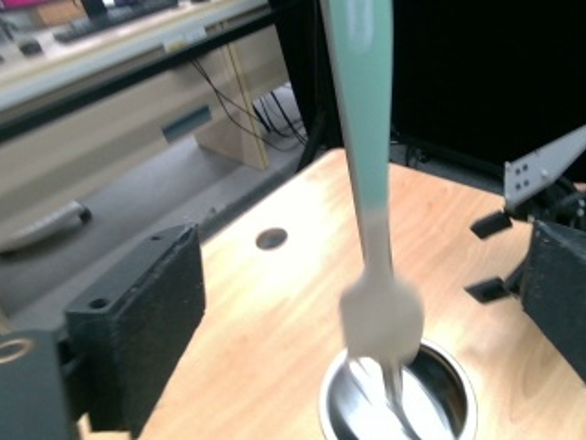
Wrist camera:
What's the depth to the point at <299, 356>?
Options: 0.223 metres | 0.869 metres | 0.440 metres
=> 0.440 metres
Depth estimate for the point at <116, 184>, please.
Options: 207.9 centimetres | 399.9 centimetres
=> 207.9 centimetres
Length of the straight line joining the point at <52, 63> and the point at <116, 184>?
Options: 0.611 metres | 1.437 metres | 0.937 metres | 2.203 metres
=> 0.937 metres
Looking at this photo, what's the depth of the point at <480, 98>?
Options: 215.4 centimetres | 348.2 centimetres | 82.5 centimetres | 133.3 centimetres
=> 133.3 centimetres
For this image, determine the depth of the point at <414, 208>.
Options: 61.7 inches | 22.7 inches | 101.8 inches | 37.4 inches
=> 22.7 inches
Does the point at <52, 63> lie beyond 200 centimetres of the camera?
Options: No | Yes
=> No
